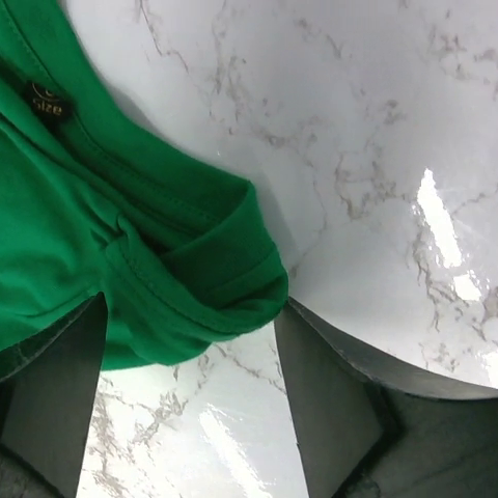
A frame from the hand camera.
**how far is the green cloth near column 6, row 215 in front of gripper along the direction its pointing
Roughly is fine.**
~3 cm

**how much do we shift the wrist sideways to center the fingers on the green cloth near column 6, row 215
Roughly is fine.**
7 cm left

